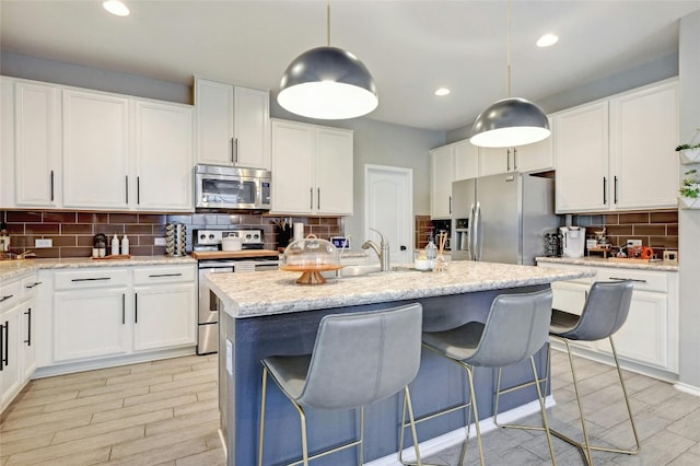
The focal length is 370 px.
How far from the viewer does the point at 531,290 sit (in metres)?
2.35

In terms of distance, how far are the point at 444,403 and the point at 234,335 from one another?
126 centimetres

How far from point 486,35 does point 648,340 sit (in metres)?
2.78

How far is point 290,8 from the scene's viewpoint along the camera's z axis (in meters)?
2.61

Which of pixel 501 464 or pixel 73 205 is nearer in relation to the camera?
pixel 501 464

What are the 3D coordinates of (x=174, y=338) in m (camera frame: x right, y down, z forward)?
(-1.61, 0.97, 3.39)

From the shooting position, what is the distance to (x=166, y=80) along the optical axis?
3.83 metres

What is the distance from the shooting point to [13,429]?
2184 mm

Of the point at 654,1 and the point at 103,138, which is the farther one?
the point at 103,138

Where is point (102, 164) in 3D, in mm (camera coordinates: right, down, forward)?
(-2251, -621, 3352)

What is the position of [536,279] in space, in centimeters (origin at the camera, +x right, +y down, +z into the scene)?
(98, 24, 194)

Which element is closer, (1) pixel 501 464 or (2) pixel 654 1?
(1) pixel 501 464

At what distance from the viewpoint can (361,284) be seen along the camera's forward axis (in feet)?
5.56

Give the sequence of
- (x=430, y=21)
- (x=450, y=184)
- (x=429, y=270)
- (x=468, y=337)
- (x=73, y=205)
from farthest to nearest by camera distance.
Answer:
1. (x=450, y=184)
2. (x=73, y=205)
3. (x=430, y=21)
4. (x=429, y=270)
5. (x=468, y=337)

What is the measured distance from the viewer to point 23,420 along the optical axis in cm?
229

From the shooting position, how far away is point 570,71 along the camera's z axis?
3.59 meters

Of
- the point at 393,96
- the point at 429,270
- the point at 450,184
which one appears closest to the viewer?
the point at 429,270

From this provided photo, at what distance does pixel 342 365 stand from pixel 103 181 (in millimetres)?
3243

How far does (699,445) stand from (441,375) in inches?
57.5

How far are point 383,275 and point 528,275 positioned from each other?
2.61 ft

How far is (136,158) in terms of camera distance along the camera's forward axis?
3.48 metres

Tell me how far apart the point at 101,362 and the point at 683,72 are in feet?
17.1

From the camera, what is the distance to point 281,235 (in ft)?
14.5
